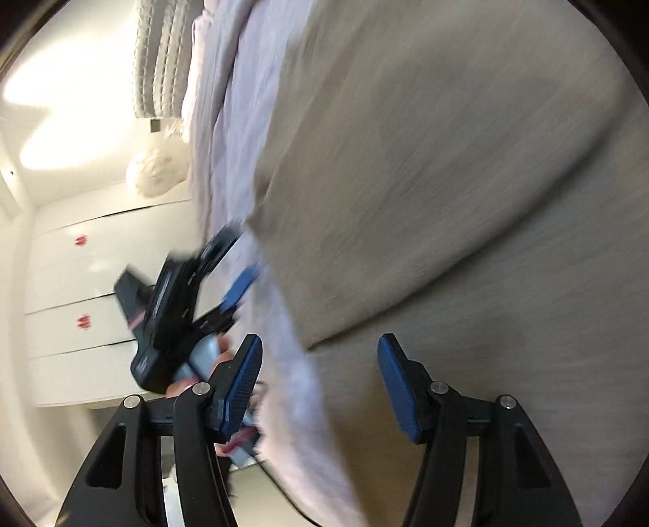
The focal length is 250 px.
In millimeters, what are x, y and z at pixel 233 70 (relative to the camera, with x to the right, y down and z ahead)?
(-143, -347, 302)

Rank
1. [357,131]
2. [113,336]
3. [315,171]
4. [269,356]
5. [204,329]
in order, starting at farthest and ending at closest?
[113,336]
[269,356]
[204,329]
[315,171]
[357,131]

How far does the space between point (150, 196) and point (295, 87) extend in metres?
1.881

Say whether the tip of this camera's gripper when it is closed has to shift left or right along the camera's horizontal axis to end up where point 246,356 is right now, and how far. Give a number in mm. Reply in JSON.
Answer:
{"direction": "left", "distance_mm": 31}

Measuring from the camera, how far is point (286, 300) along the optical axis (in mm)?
245

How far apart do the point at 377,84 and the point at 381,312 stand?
0.391 feet

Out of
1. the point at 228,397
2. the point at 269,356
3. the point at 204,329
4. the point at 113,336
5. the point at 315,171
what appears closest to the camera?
the point at 228,397

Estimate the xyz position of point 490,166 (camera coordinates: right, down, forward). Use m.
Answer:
(0.058, -0.036, 0.063)

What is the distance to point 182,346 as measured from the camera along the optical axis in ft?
0.667

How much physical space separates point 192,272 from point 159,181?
5.928 ft

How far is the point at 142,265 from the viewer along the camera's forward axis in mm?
1502

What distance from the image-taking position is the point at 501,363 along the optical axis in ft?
0.238

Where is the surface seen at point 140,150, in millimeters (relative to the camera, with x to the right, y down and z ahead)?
(-1348, -951, 1388)

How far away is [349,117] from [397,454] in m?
0.211

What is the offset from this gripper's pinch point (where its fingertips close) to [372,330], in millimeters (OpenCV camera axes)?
(31, -4, 13)

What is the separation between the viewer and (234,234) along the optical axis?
23.7cm

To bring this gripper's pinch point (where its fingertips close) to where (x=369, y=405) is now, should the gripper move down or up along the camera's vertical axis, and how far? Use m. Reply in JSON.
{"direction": "down", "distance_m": 0.053}

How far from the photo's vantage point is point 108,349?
1218mm

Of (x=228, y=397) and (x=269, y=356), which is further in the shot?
(x=269, y=356)

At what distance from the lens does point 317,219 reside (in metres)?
0.165

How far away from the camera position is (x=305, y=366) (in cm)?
23.5

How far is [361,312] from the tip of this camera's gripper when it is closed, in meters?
0.032

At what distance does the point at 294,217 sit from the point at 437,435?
0.175 metres

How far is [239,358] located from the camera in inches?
3.79

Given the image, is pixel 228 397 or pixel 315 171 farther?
pixel 315 171

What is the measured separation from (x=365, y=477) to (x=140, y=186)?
2.011 m

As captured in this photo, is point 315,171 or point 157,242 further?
point 157,242
